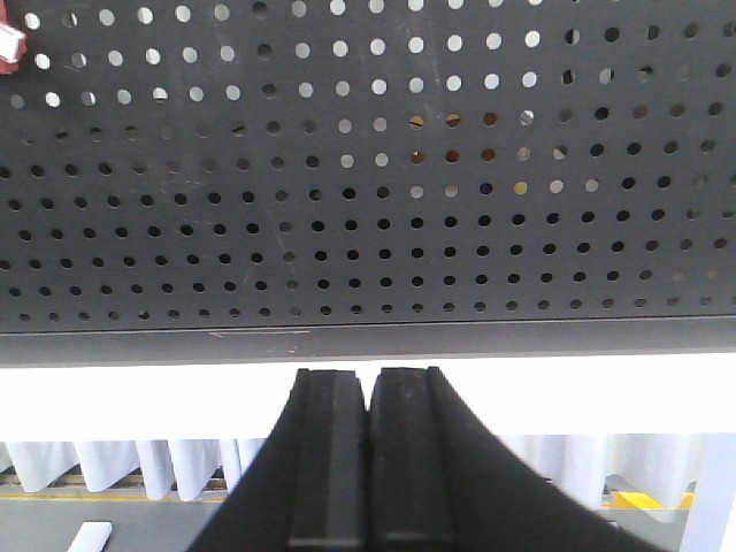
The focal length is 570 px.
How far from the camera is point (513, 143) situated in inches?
9.95

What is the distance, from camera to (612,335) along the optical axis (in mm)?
295

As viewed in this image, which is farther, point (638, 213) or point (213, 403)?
point (213, 403)

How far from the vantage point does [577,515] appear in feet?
0.219

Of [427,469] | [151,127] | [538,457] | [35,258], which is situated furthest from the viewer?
[538,457]

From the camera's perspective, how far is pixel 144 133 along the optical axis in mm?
256

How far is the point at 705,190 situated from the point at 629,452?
1.175 meters

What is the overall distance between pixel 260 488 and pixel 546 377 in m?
0.248

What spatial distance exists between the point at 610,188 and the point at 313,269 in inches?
5.68

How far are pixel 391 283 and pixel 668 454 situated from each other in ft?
3.868

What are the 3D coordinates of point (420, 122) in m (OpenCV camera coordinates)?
(0.024, -0.059, 0.251)

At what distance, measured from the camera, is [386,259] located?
27.9cm

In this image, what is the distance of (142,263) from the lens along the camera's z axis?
0.930 ft

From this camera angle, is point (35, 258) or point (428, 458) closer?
point (428, 458)

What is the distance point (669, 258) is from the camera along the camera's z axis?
0.901 feet

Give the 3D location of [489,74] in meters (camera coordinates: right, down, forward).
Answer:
(0.052, -0.077, 0.240)

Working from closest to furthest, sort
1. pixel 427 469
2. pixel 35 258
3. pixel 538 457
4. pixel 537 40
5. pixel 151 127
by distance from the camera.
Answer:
pixel 427 469 → pixel 537 40 → pixel 151 127 → pixel 35 258 → pixel 538 457

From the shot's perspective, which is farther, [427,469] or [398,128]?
[398,128]

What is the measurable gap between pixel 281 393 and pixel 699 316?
218 millimetres

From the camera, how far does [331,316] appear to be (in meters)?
0.294

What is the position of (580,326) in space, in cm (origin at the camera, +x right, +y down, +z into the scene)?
(11.0, 3.6, 29.3)

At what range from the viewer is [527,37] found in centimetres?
23.3

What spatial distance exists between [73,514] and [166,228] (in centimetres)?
131.9
